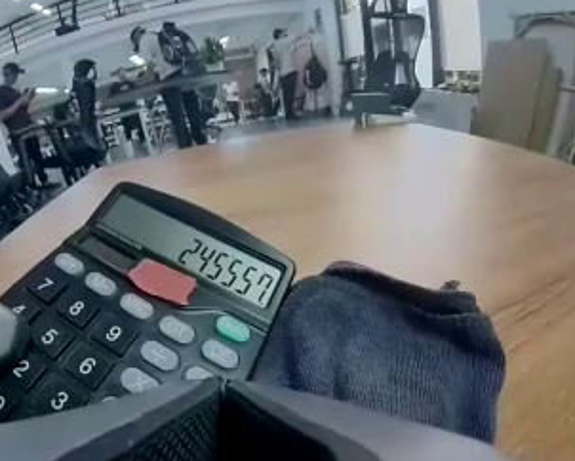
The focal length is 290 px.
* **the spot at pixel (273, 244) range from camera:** 256 mm.
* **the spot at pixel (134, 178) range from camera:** 572 mm.
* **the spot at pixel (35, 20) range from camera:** 3560 mm.
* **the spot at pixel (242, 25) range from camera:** 4947 mm.
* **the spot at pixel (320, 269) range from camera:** 217 mm.
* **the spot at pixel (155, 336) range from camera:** 112 mm.
